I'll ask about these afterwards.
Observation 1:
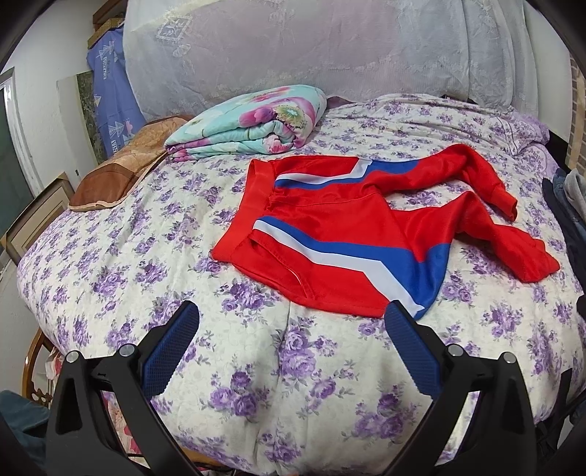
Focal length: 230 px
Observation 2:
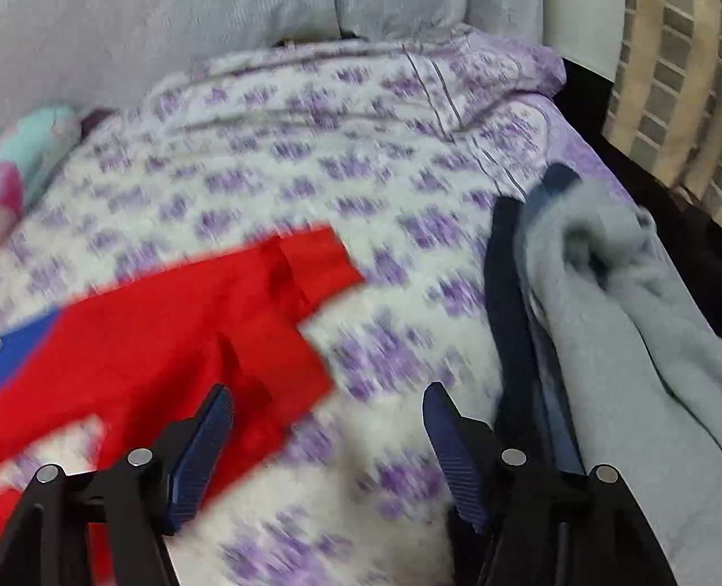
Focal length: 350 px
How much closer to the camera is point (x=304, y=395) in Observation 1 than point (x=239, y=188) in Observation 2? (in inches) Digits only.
9.4
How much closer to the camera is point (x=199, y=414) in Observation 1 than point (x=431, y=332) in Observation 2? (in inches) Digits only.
4.8
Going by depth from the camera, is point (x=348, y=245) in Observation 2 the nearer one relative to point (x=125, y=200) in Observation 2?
Yep.
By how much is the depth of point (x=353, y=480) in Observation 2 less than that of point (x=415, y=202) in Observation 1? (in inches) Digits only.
5.7
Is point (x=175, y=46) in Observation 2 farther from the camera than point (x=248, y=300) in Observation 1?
Yep.
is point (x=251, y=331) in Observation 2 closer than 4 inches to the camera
Nope.
